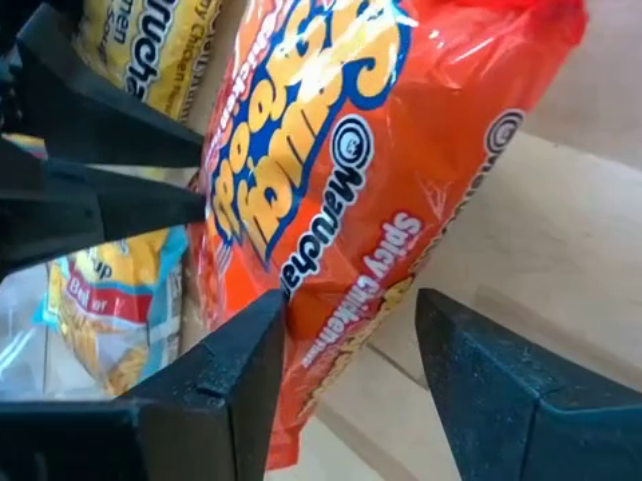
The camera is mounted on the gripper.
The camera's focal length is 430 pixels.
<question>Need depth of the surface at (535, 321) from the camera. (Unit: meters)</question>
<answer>Close to 0.123 meters.</answer>
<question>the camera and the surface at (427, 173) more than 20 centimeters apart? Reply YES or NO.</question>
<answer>NO</answer>
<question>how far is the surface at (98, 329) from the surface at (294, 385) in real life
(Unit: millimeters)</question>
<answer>Close to 154 millimeters.</answer>
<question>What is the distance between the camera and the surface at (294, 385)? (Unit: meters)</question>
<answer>0.113 meters.</answer>
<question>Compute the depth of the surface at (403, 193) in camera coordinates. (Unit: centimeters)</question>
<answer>Somewhere near 7.9 centimeters.</answer>
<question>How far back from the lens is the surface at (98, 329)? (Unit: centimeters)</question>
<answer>Maybe 22.3 centimeters.</answer>
